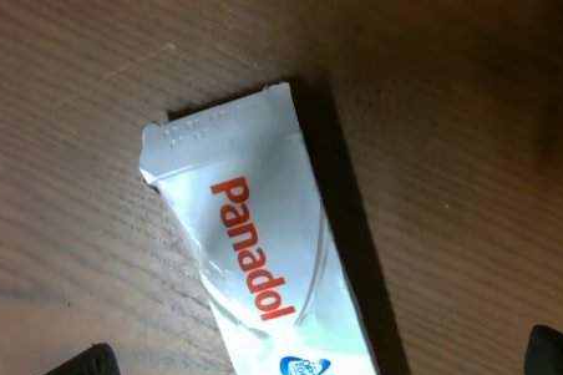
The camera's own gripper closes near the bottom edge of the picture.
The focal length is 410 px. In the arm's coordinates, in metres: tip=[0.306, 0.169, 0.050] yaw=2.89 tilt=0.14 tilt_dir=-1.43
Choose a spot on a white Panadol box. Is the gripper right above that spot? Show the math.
White Panadol box: pixel (275, 317)
Where the gripper would land: (321, 300)
Offset right in the image ≈ -0.014 m
Offset up in the image ≈ -0.006 m
Image right, in the arm's axes = (cos(yaw), sin(yaw)) = (cos(2.89), sin(2.89)) = (-0.969, 0.249)
Image up, in the arm's axes = (-sin(yaw), cos(yaw)) = (-0.249, -0.969)
Move = offset right · image right + offset up · image up = -0.014 · (-0.969, 0.249) + (-0.006) · (-0.249, -0.969) = (0.015, 0.002) m
New position = tip + move = (0.306, 0.169) + (0.015, 0.002) = (0.321, 0.171) m
Length of the move = √(0.015² + 0.002²) = 0.015 m
Lined up (within 0.02 m)? 0.015 < 0.02, so yes
